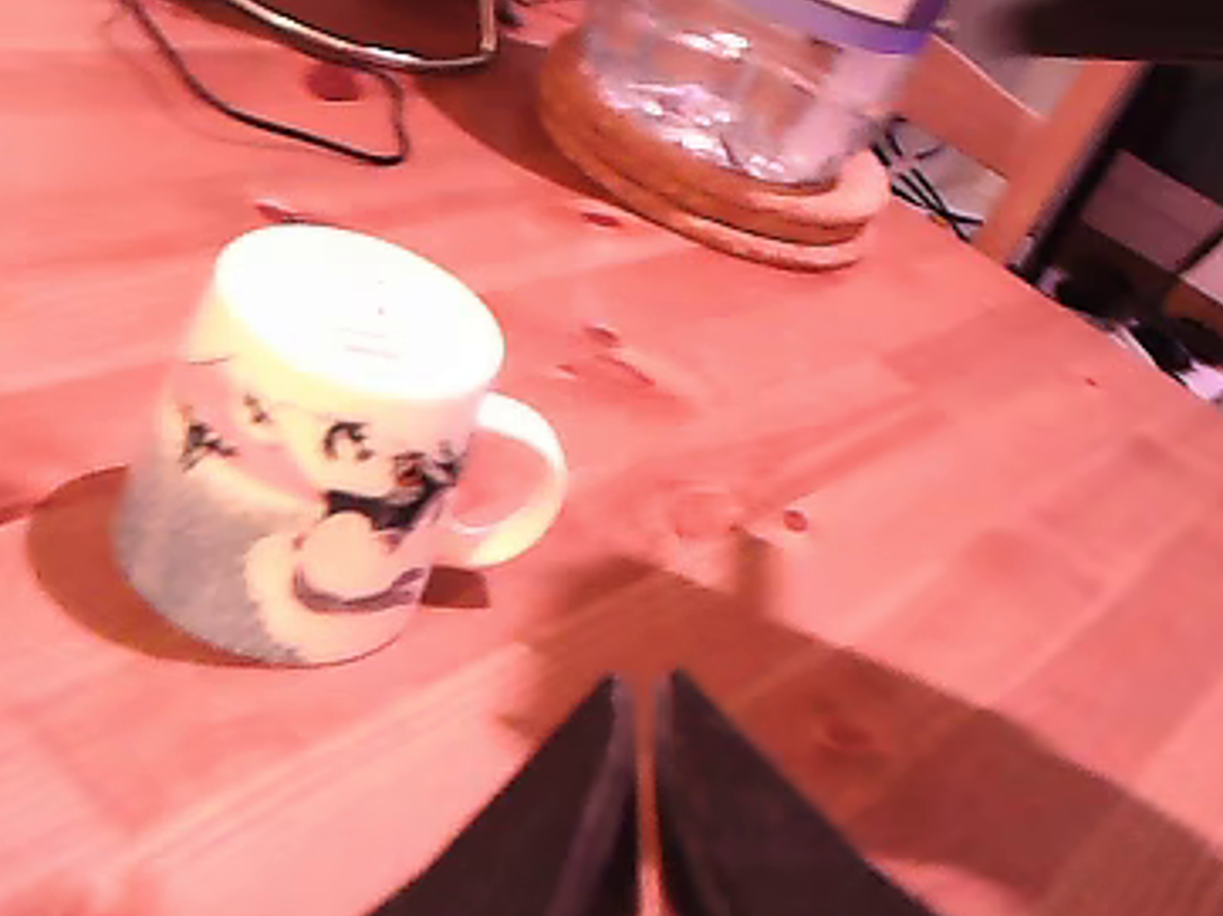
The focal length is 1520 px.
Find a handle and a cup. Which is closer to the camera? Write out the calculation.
Handle: at (474, 542), depth: about 42.4 cm
Cup: at (285, 515), depth: about 35.4 cm
Compare the depths: 35.4 < 42.4
Closer: cup
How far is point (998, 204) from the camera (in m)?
1.12
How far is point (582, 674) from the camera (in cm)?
42.1
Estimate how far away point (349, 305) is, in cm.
37.3
